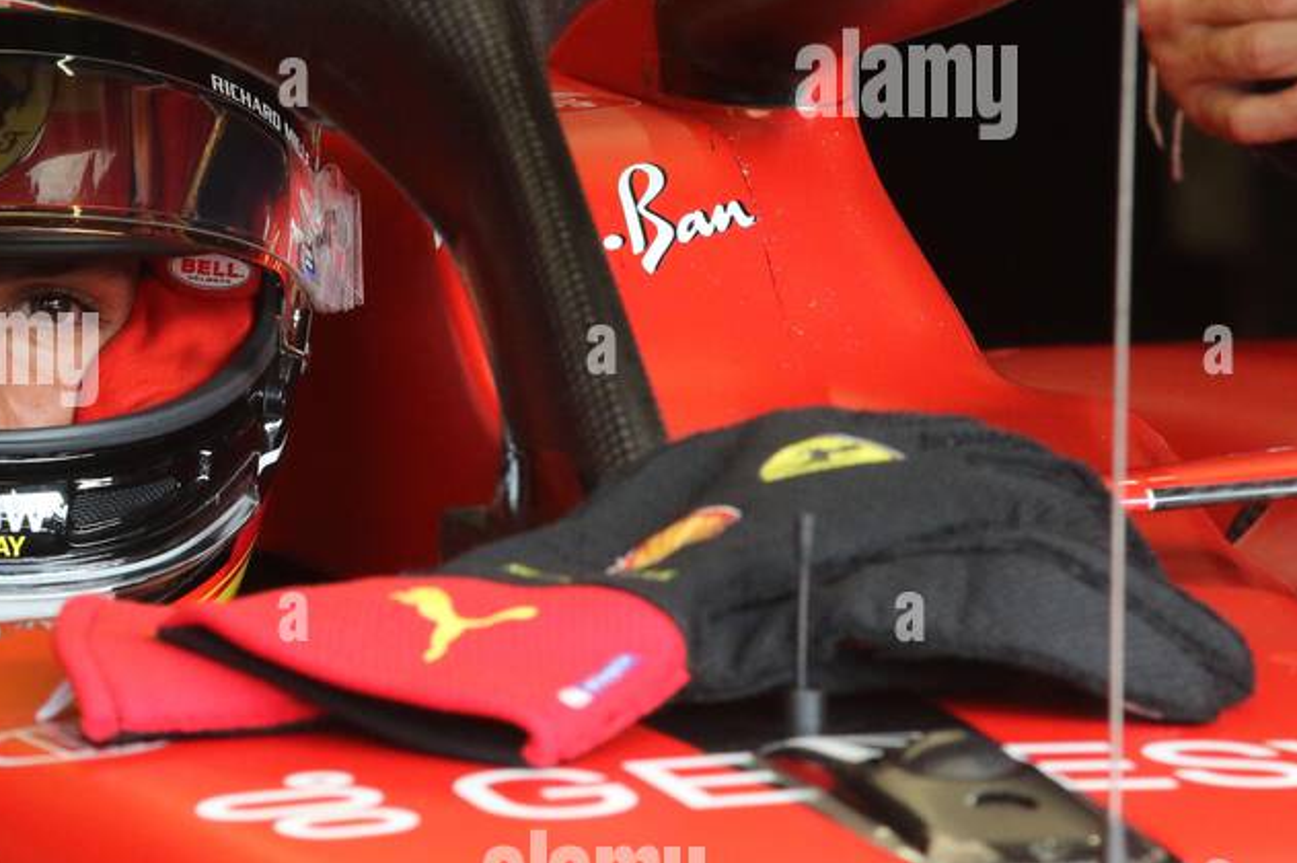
> What's the distance to the metal rod at 1121,264 from the camera position in m? Roughly is fine. Number only.
1.11
